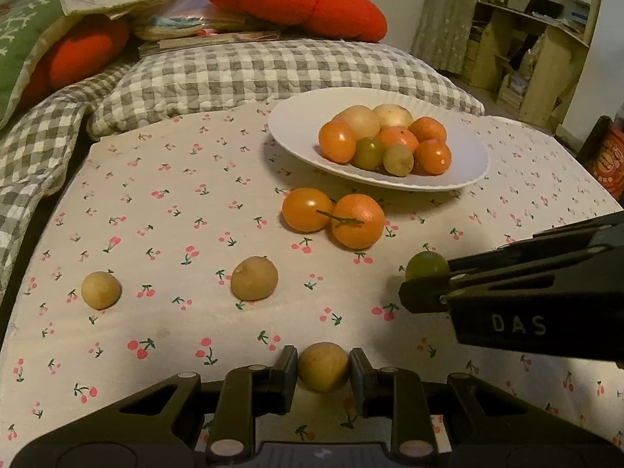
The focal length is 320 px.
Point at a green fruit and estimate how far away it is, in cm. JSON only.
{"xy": [428, 263], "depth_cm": 16.8}
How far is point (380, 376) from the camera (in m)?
0.11
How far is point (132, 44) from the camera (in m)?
0.44
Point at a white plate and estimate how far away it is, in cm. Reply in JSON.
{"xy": [294, 123], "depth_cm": 28.0}
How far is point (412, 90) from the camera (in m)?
0.41
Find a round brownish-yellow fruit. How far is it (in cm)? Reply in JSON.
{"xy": [323, 362], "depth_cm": 13.8}
